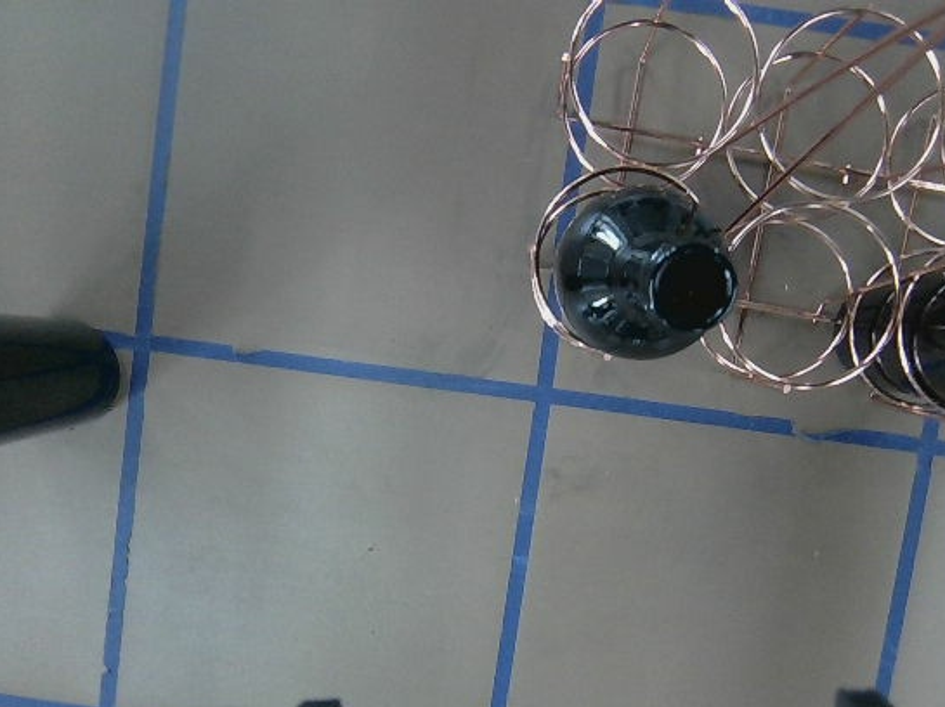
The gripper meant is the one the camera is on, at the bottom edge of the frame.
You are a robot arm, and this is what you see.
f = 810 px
does the bottle at (x=645, y=276) fall within 2.3 inches of gripper tips
(Y/N)
N
